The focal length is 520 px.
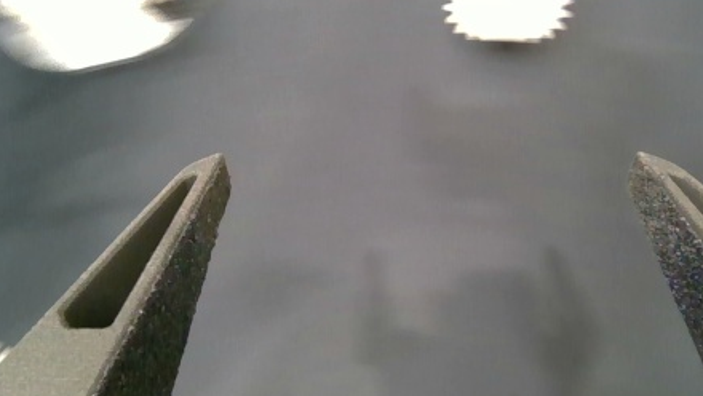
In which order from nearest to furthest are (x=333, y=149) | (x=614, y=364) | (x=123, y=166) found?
(x=614, y=364) → (x=333, y=149) → (x=123, y=166)

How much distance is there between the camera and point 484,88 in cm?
30.7

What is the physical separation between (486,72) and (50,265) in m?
0.32

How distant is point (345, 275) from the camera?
1.031 feet

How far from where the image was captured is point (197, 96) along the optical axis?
1.173 ft

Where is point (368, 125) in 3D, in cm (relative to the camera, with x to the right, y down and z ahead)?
(1.1, -4.5, 32.3)

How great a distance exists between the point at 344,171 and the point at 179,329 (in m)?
0.23

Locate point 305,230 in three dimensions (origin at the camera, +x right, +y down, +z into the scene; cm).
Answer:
(-2.8, 2.0, 32.5)

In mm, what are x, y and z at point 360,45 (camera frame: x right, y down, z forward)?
(6, -98, 331)

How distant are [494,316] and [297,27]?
0.22 meters

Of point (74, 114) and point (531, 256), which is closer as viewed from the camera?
point (531, 256)

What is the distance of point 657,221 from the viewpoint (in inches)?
4.27

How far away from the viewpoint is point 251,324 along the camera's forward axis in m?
0.33

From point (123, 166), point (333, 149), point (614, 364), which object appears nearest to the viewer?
point (614, 364)

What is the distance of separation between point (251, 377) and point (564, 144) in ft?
0.76

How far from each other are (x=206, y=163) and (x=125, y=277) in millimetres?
35

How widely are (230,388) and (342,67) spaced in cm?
21.2

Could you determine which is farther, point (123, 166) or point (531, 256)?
point (123, 166)

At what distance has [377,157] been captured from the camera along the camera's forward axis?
1.045 ft

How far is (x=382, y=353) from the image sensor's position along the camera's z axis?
302mm

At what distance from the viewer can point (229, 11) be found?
1.179 ft

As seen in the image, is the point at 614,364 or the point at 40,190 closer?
the point at 614,364

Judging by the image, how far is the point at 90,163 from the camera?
37.4cm
